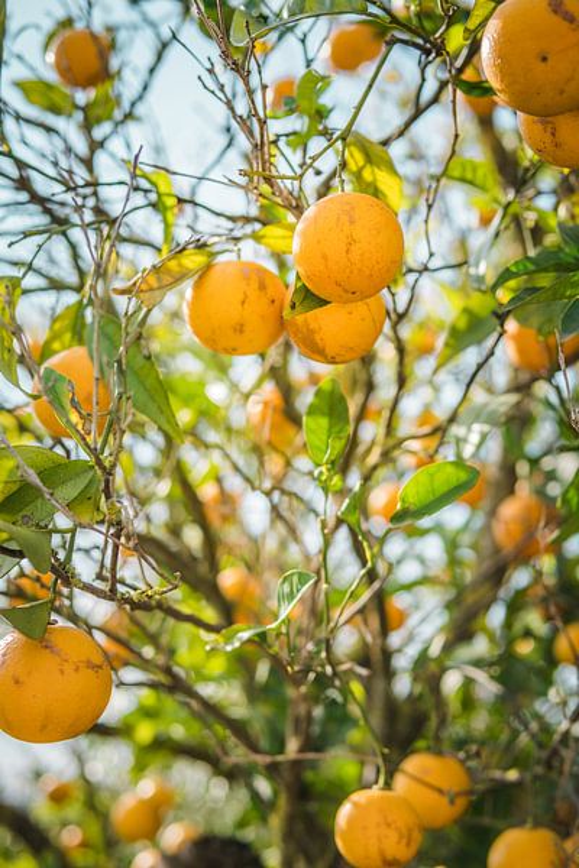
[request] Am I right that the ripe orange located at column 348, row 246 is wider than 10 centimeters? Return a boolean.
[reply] false
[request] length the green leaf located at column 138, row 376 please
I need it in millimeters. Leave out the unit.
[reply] 104
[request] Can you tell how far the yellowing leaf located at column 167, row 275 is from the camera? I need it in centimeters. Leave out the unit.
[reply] 88.4
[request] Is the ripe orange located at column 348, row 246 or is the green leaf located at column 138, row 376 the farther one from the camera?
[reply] green leaf
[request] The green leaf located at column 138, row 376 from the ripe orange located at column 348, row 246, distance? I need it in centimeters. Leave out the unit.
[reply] 21.0
